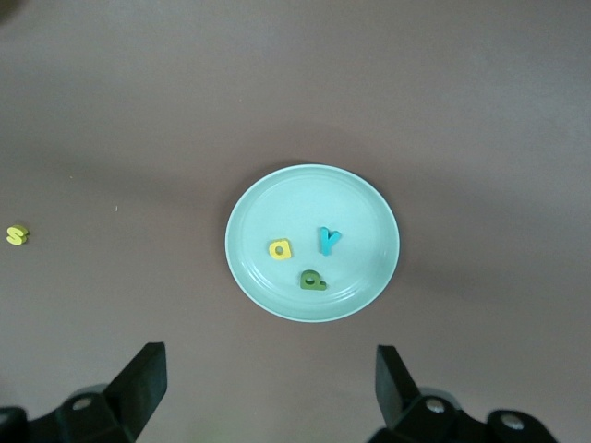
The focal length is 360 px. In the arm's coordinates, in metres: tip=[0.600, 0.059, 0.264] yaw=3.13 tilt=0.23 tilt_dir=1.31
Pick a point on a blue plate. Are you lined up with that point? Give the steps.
Blue plate: pixel (298, 200)
Where the gripper would land: (298, 199)
Error right in the picture ≈ 0.000 m
Error up in the picture ≈ -0.001 m
Picture right, in the arm's axes = (cos(yaw), sin(yaw)) = (cos(3.13), sin(3.13)) = (-1.000, 0.012)
Picture up, in the arm's axes = (-sin(yaw), cos(yaw)) = (-0.012, -1.000)
Move = error right × picture right + error up × picture up = 0.000 × (-1.000, 0.012) + (-0.001) × (-0.012, -1.000) = (0.000, 0.001) m
New position = tip + move = (0.600, 0.059) + (0.000, 0.001) = (0.600, 0.060) m
Distance to move = √(0.000² + 0.001²) = 0.001 m
Lined up (within 0.02 m)? 0.001 < 0.02, so yes
